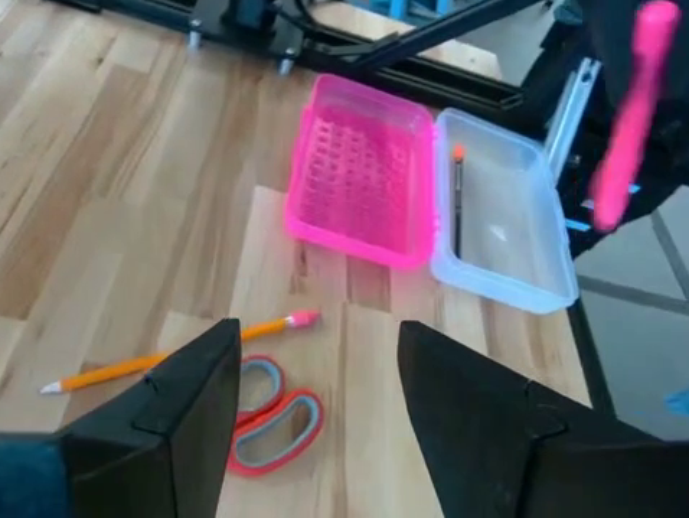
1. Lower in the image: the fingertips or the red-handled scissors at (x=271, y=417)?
the red-handled scissors at (x=271, y=417)
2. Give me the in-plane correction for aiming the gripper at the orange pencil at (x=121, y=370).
12.1 centimeters left, 11.9 centimeters down
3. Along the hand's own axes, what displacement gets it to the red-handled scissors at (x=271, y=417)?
2.0 centimeters left, 14.9 centimeters down, 16.2 centimeters forward
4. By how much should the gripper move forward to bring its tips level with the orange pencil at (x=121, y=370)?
17.2 centimeters
